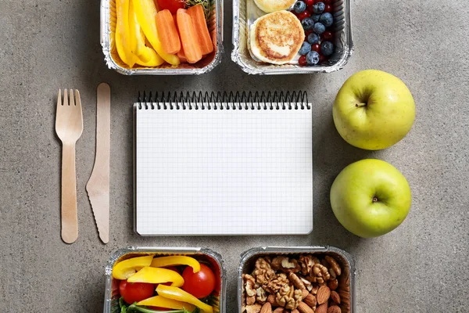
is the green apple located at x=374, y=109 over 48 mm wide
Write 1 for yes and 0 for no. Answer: 1
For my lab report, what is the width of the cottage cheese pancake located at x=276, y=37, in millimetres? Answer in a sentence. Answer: A gripper closing on the cottage cheese pancake located at x=276, y=37 needs an opening of about 58 mm.
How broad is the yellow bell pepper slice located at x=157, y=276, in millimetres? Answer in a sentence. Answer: The width of the yellow bell pepper slice located at x=157, y=276 is 15 mm.
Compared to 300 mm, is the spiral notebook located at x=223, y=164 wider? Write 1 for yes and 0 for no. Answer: 0
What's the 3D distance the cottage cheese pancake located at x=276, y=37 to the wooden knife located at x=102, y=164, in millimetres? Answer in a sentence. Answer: The real-world distance between the cottage cheese pancake located at x=276, y=37 and the wooden knife located at x=102, y=164 is approximately 225 mm.
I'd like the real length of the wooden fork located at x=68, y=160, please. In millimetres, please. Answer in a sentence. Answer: In real life, the wooden fork located at x=68, y=160 is about 160 mm long.
